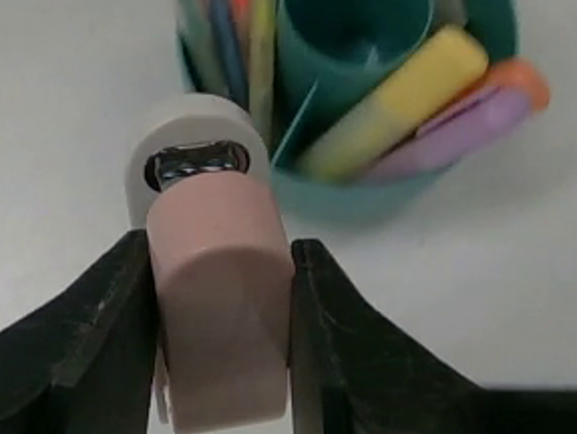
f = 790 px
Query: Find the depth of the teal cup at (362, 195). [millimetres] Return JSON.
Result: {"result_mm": 335}
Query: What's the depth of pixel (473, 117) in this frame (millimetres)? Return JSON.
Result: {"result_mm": 294}
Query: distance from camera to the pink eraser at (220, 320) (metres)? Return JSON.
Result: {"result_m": 0.122}
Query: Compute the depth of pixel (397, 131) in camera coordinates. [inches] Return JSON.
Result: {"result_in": 12.6}
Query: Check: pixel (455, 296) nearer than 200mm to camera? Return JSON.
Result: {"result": false}
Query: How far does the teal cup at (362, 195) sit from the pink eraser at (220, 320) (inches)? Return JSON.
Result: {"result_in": 8.6}
